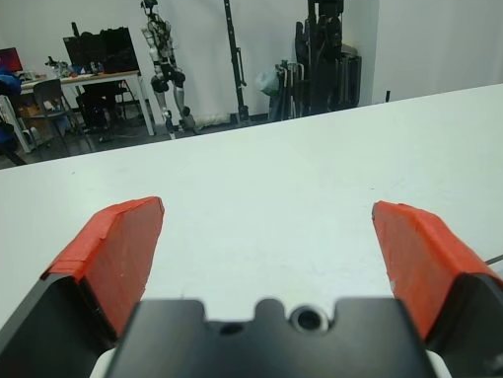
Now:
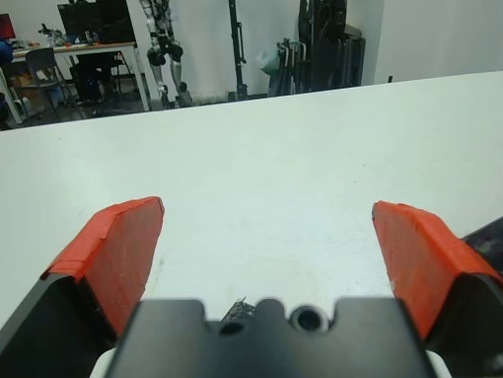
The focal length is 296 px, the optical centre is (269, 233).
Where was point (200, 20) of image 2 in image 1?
[201, 47]
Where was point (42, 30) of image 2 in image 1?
[49, 62]
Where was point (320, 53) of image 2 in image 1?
[317, 73]
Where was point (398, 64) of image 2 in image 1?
[396, 81]
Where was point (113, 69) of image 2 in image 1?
[118, 96]
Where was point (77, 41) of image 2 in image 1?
[82, 72]
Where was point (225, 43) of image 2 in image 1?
[225, 68]
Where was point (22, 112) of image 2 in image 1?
[30, 141]
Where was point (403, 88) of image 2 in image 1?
[404, 106]
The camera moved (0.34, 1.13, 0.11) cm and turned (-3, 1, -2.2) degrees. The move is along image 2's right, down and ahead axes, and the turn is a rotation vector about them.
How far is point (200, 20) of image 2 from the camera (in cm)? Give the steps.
In image 1: (201, 47)
Lens distortion: small
With the camera's turn undone = (201, 47) rotated by (3, -1, 2.2) degrees = (201, 21)
Disparity in x = 201 - 200 = 1 px, too small to triangulate
Depth ~ 245.3 cm
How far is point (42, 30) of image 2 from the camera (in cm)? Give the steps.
In image 1: (49, 62)
Lens distortion: too large to triangulate
Depth ~ 251.0 cm
